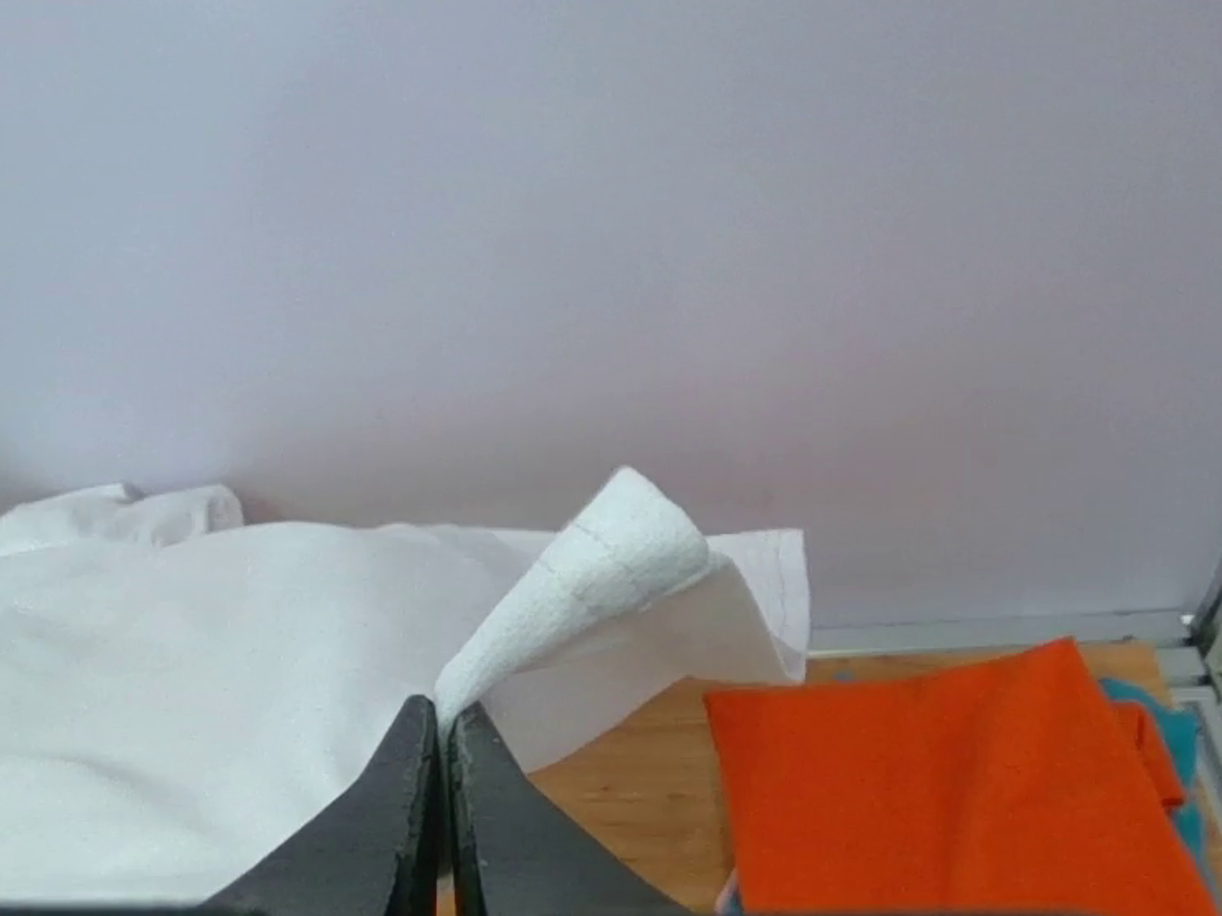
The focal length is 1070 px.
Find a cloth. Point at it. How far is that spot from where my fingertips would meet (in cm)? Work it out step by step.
Where the fingertips would meet: at (450, 706), depth ≈ 14.9 cm
Cloth: at (941, 791), depth ≈ 55.2 cm
Ahead = object depth − fingertip depth = 55.2 − 14.9 = 40.3 cm
Right of the fingertips ≈ 25.4 cm
Down from the fingertips ≈ 9.1 cm
Distance = √(ahead² + right² + down²) = √(40.3² + 25.4² + 9.1²) = 48.5 cm
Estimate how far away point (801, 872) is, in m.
0.550
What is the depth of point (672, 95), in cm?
45.9
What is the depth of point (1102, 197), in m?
0.475
